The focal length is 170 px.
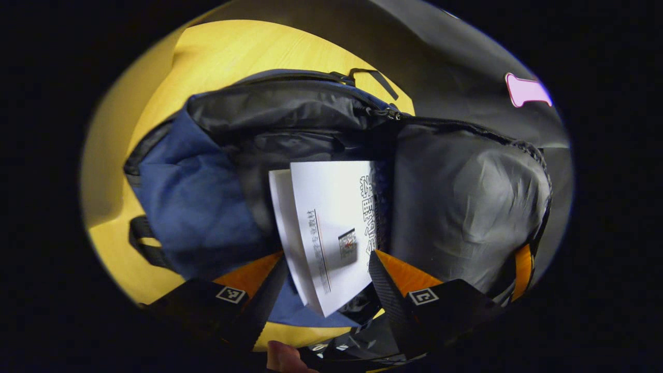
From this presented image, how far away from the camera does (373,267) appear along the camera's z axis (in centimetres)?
13.2

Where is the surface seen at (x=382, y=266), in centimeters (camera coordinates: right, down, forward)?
(4.1, 7.0, 11.4)

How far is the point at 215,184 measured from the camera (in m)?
0.113

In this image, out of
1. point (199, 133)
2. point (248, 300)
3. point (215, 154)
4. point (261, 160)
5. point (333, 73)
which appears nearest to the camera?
point (248, 300)

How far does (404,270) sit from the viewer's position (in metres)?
0.100

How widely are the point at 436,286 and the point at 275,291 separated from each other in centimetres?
10.9

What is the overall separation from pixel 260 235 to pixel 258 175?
0.065 m

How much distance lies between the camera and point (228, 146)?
0.379ft

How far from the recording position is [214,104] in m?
0.084

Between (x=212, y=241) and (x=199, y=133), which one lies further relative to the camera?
(x=212, y=241)

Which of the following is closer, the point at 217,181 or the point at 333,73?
the point at 217,181

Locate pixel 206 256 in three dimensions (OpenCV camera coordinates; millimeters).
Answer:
(-110, 68, 103)

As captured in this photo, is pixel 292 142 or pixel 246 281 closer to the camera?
pixel 246 281

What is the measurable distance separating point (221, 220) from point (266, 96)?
122mm

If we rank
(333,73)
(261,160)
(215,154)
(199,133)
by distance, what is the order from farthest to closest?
(333,73)
(261,160)
(215,154)
(199,133)

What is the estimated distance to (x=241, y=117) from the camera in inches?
3.91

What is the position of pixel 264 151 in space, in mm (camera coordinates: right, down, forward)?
(-60, -39, 136)

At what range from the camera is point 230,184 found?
4.86 inches

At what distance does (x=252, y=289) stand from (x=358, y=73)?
423mm

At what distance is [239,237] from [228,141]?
0.097m

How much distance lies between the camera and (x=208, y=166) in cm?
10.7

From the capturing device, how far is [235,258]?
0.397 ft

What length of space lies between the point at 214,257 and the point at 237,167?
0.315ft
